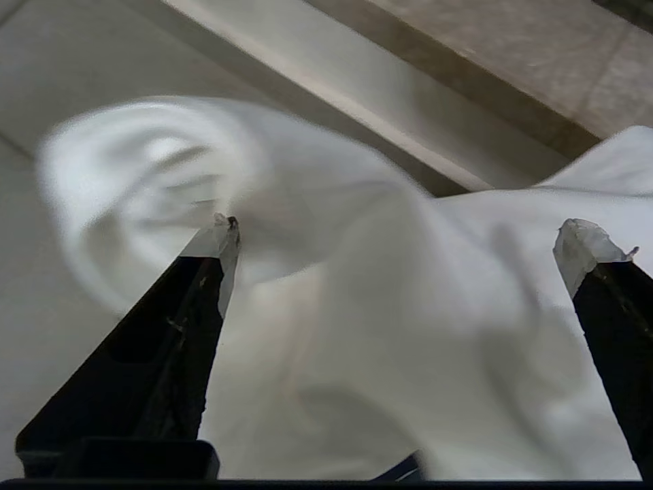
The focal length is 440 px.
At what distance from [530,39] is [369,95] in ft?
0.645

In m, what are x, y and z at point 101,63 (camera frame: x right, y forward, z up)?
(-0.309, 0.629, 0.249)

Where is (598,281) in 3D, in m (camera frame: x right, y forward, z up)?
(0.061, 0.094, -0.008)

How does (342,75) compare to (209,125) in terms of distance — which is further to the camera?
(342,75)

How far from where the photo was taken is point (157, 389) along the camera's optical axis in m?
0.073

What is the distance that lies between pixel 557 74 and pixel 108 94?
0.566 metres

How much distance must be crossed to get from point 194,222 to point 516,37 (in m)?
0.275

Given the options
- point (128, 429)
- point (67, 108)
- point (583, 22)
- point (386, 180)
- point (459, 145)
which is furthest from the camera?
point (67, 108)

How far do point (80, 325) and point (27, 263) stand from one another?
0.107m

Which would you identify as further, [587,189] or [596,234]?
[587,189]

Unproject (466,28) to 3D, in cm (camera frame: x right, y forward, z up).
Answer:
(9.7, 30.0, 15.1)

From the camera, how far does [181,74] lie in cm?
61.8

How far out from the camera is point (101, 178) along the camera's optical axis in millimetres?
114

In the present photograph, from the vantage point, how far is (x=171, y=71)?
0.620 metres

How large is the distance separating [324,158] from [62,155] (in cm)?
6.5

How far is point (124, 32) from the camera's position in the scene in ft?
2.091

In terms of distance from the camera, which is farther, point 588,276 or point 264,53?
point 264,53

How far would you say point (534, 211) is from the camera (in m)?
0.141

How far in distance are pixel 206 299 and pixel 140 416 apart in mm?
32

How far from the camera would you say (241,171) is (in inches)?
4.54

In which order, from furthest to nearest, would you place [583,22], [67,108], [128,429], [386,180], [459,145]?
1. [67,108]
2. [459,145]
3. [583,22]
4. [386,180]
5. [128,429]

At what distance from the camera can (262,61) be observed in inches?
21.31

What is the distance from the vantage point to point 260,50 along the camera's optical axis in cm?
52.7
